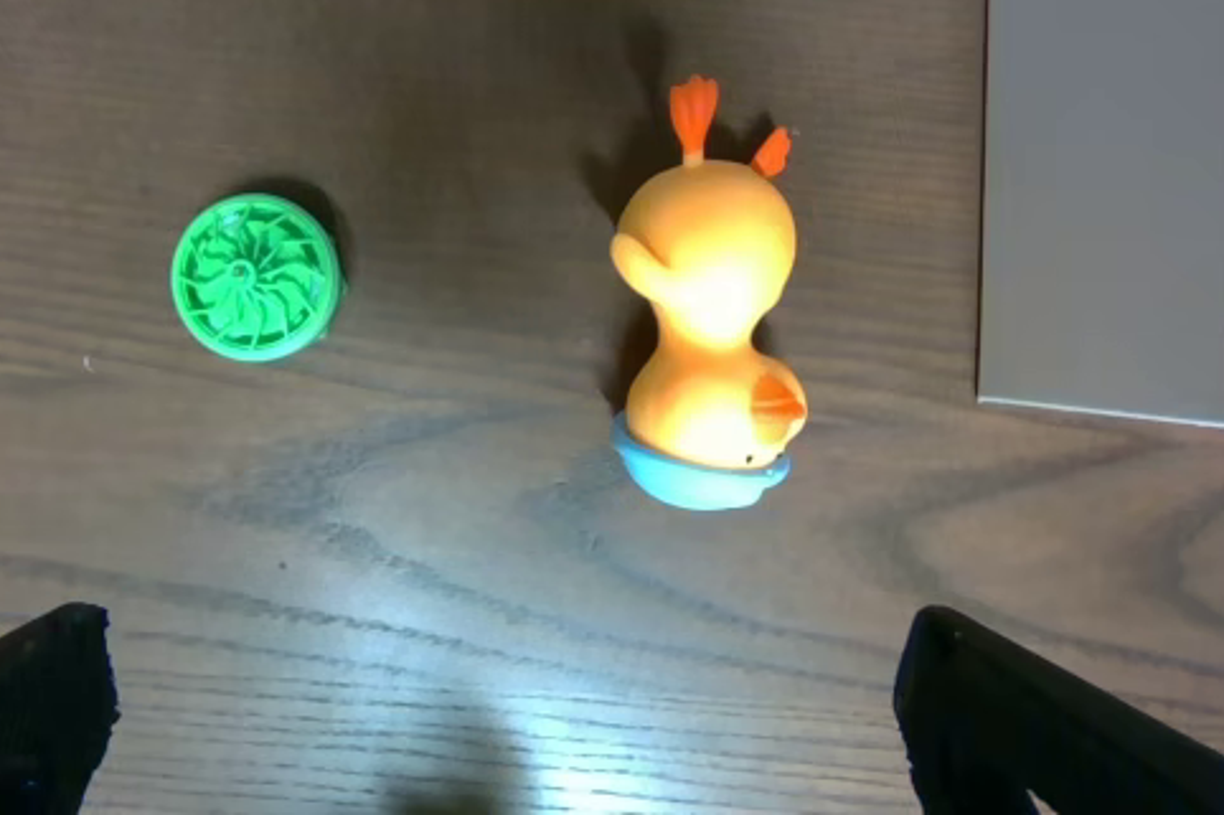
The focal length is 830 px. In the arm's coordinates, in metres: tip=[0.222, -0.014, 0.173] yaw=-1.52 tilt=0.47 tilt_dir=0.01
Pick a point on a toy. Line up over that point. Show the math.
Toy: pixel (704, 245)
Going straight down, the gripper lands at: (478, 464)
Gap right in the picture ≈ 0.063 m
Gap up in the picture ≈ 0.069 m
Picture right, in the arm's axes = (cos(yaw), sin(yaw)) = (cos(-1.52), sin(-1.52)) = (0.051, -0.999)
Picture up, in the arm's axes = (-sin(yaw), cos(yaw)) = (0.999, 0.051)
Move = gap right × picture right + gap up × picture up = 0.063 × (0.051, -0.999) + 0.069 × (0.999, 0.051) = (0.072, -0.059) m
New position = tip + move = (0.222, -0.014) + (0.072, -0.059) = (0.294, -0.073) m
Distance to move = √(0.072² + (-0.059)²) = 0.093 m
Lined up before the move (within 0.02 m)? 0.093 ≥ 0.02, so no
